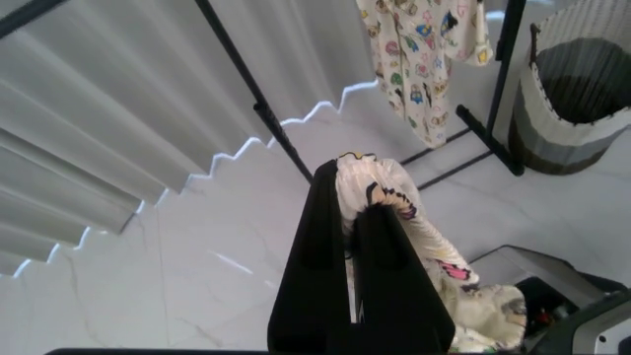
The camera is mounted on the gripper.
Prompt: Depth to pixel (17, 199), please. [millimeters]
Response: About 1352 mm.

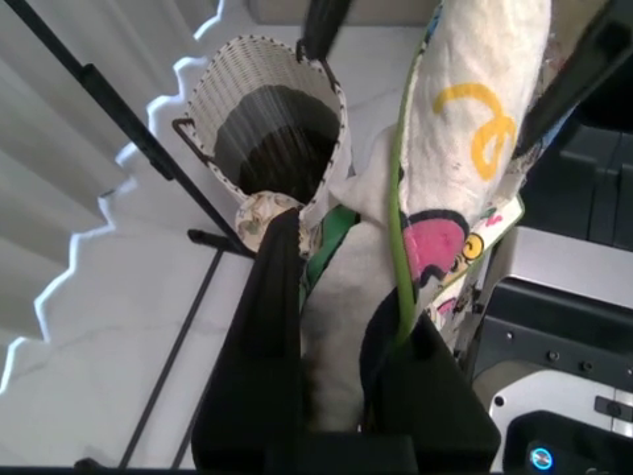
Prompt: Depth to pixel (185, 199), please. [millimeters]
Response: About 1391 mm.

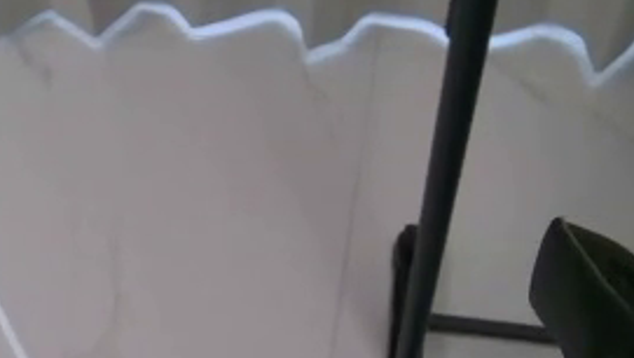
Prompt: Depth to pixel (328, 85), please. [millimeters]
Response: About 1159 mm.

